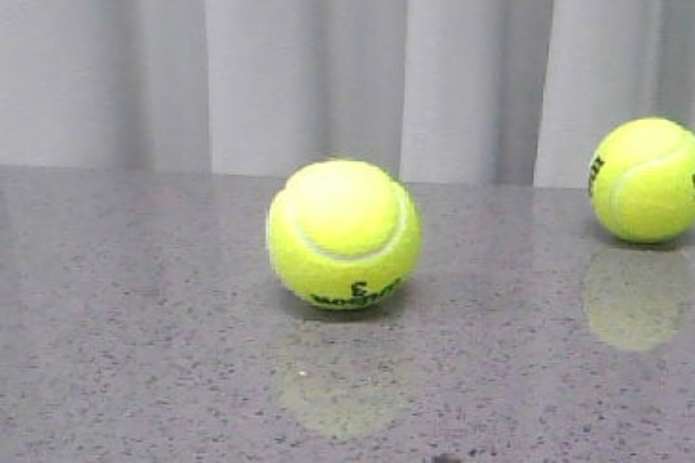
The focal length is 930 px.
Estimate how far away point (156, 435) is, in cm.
30.3
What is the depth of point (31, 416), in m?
0.313
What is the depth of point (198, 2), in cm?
59.0
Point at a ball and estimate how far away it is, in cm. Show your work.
Position in the image: (650, 167)
Edge pixels: (650, 118), (650, 241)
Span in pixels = 241 - 118 = 123 px
Physical span ≈ 6.4 cm
Distance = focal length · physical span / span in pixels = 930 · 6.4 / 123 = 48.4 cm
